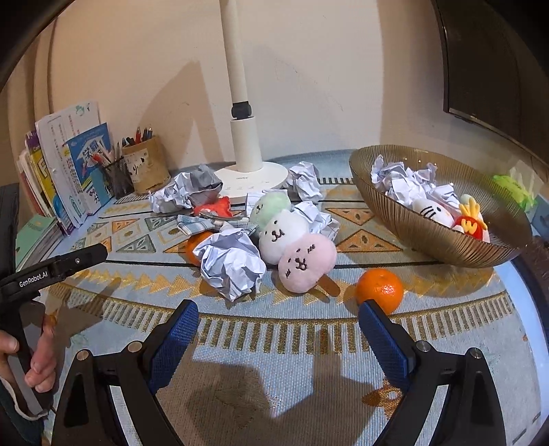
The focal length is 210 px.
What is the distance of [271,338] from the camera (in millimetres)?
151

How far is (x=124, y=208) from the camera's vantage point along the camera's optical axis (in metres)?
0.369

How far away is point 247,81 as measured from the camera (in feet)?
1.077

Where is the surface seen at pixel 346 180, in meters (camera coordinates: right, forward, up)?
(0.123, 0.351, 0.106)

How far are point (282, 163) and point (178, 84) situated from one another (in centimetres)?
30.0

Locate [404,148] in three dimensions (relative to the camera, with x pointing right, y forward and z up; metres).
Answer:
(0.218, 0.287, 0.157)

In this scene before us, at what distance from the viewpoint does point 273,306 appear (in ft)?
0.571

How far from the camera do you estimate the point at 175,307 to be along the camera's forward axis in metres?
0.177

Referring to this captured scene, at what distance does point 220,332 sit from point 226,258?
0.203 ft

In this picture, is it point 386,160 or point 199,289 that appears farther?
point 386,160

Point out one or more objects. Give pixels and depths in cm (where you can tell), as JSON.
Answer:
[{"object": "green plush", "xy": [269, 205], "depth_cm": 20.8}, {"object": "red wrapper", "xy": [214, 208]}, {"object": "pink plush", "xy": [306, 261], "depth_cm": 16.4}, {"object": "green tissue box", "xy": [515, 189]}, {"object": "white plush", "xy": [282, 235], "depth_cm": 18.5}, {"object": "dark screen", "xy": [498, 69]}]

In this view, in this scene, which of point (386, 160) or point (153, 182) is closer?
point (386, 160)

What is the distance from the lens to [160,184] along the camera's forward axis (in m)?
0.411

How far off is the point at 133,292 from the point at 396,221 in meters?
0.280

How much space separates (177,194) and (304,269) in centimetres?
21.9

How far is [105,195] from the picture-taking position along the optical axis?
0.417m

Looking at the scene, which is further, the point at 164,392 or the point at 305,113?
the point at 305,113

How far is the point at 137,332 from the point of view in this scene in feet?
0.504
